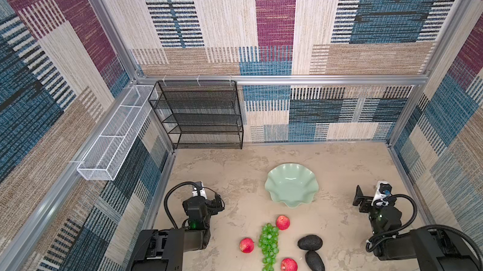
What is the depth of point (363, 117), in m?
1.164
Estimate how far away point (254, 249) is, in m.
0.875
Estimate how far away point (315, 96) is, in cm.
106.5
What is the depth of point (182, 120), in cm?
113.6
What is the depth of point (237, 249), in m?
0.864
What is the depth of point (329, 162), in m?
1.162
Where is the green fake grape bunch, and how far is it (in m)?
(268, 241), 0.851 m
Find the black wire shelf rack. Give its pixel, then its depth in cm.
(195, 114), 112.9 cm
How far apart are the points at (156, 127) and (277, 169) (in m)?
0.634
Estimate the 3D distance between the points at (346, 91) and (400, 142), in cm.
42.6
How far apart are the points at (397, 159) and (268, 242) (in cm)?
83.6
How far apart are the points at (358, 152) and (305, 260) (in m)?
0.645
